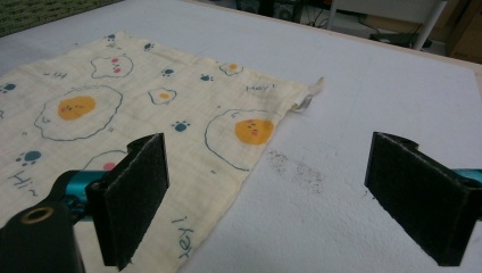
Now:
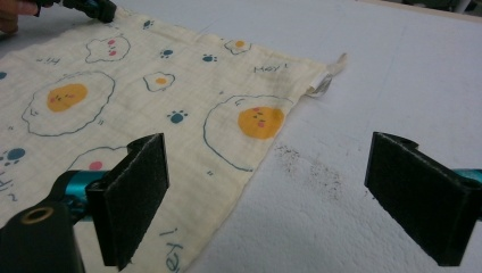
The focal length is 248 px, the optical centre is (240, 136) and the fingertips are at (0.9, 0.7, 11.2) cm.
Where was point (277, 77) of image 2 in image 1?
[267, 95]
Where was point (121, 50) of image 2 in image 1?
[124, 68]
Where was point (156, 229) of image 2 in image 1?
[168, 217]
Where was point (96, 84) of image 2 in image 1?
[103, 97]
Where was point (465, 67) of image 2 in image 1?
[419, 92]
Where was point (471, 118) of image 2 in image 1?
[422, 131]
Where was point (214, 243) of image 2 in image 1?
[219, 228]
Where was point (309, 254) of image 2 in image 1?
[298, 235]
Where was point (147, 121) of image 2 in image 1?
[154, 129]
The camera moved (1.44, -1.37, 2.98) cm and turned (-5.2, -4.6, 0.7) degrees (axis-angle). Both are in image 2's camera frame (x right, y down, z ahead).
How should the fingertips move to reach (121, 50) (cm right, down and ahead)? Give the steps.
In image 1: (124, 68)
Lens distortion: small
With the camera's turn undone = (124, 68) rotated by (5.2, 4.6, -0.7) degrees = (144, 47)
Shift in x = 144 − 121 = 23 px
Pixels from centre = 144 − 240 = -96 px
Depth = (focal length × move right − pixels from centre × move ahead) / shift = (248 × 1.44 − (-96) × 2.98) / 23 = (357.12 − (-286.08)) / 23 = 643.2 / 23 = 28.0 cm
Right of the camera ≈ -13.6 cm
Down from the camera ≈ -9.7 cm
Offset = (right, down, depth) − fingertips = (-13.6, -9.7, 28.0) − (0.9, 0.7, 11.2) = (-14.5, -10.4, 16.8) cm
Would the fingertips close on that exact spot? no
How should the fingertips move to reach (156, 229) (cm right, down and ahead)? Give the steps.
In image 1: (168, 217)
Lens distortion: small
With the camera's turn undone = (168, 217) rotated by (5.2, 4.6, -0.7) degrees = (191, 192)
Shift in y = 192 − 229 = -37 px
Pixels from centre = 192 − 136 = 56 px
Depth = (focal length × move down − pixels from centre × move ahead) / shift = (248 × (-1.37) − 56 × 2.98) / (-37) = (-339.76 − 166.88) / (-37) = -506.64 / (-37) = 13.7 cm
Right of the camera = (x − centre x) × depth / focal length = (156 − 240) × 13.7 / 248 = -4.6 cm
Down from the camera = (y − centre y) × depth / focal length = (229 − 136) × 13.7 / 248 = 5.1 cm
Offset = (right, down, depth) − fingertips = (-4.6, 5.1, 13.7) − (0.9, 0.7, 11.2) = (-5.5, 4.4, 2.5) cm
Would the fingertips close on that exact spot? no
